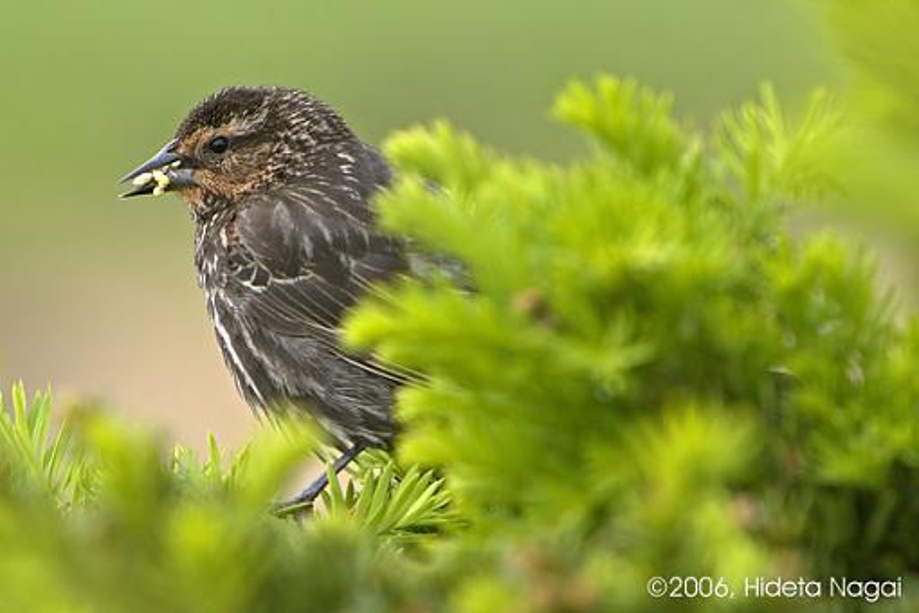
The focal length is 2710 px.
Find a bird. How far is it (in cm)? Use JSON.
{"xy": [289, 253], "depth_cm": 66.5}
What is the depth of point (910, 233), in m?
0.37
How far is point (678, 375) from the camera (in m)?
0.36
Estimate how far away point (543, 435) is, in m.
0.36
